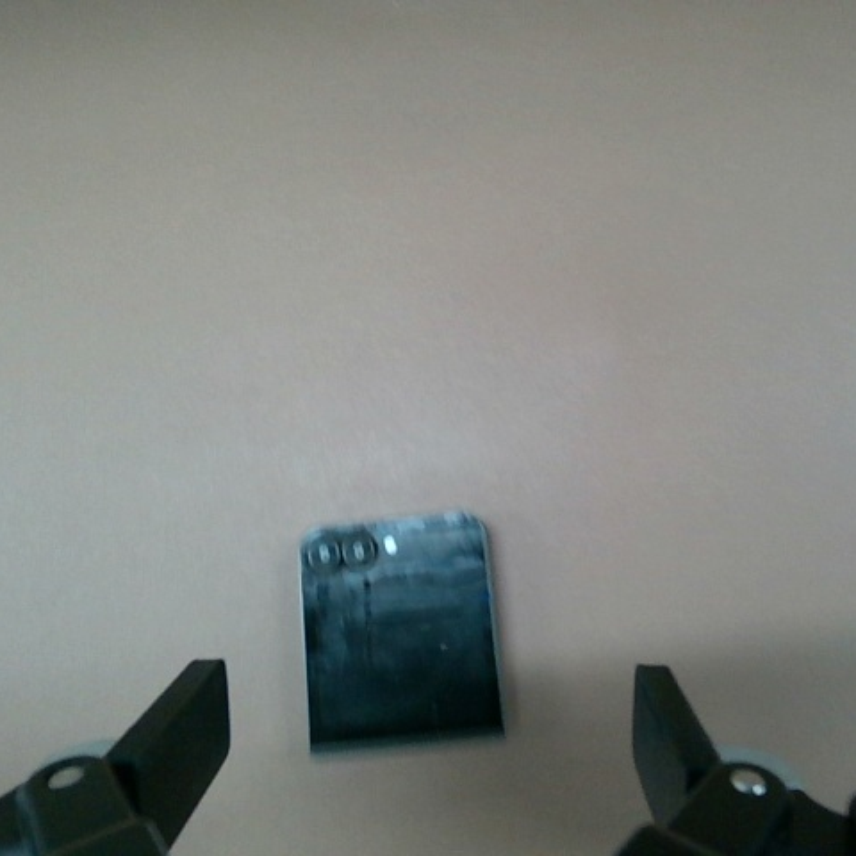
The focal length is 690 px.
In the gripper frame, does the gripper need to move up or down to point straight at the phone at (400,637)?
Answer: down
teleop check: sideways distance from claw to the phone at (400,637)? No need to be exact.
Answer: 2 cm to the left
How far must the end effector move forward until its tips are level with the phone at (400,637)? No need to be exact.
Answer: 10 cm
